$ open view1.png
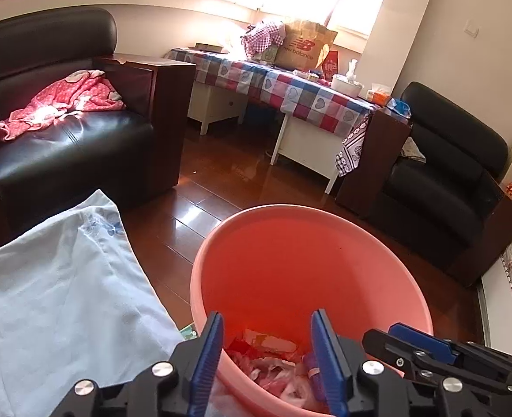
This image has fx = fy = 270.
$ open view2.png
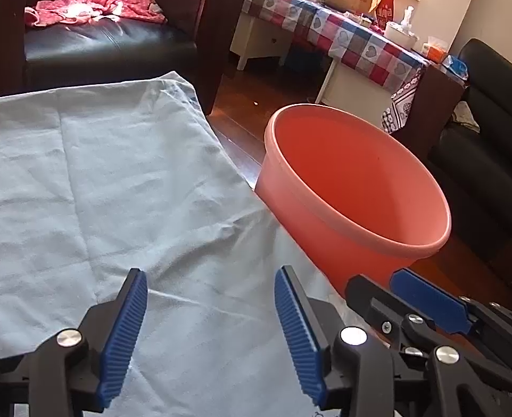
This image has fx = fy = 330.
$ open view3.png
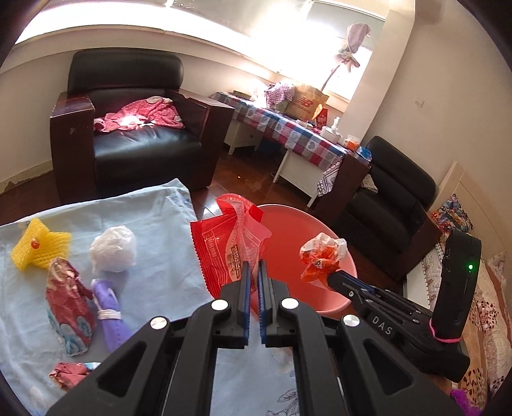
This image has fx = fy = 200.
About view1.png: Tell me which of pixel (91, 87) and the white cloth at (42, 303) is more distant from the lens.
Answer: Pixel (91, 87), by depth.
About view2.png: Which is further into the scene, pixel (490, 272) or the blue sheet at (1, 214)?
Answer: Pixel (490, 272), I'd say.
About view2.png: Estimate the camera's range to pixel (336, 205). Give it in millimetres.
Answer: That's 462 mm.
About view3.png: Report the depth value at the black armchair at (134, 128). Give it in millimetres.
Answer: Around 792 mm.
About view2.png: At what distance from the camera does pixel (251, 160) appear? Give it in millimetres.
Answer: About 1199 mm.
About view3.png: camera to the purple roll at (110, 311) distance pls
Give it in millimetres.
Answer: Roughly 143 mm.
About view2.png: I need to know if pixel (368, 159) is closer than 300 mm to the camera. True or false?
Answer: false
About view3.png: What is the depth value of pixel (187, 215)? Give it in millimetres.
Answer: Maybe 322 mm.
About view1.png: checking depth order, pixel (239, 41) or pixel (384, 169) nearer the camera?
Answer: Pixel (384, 169) is closest.
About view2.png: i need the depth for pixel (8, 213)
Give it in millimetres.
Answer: I'd estimate 197 mm.
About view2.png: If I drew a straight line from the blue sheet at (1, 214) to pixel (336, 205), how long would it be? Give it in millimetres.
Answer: roughly 407 mm
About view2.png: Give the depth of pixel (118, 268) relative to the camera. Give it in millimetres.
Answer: Looks like 206 mm.
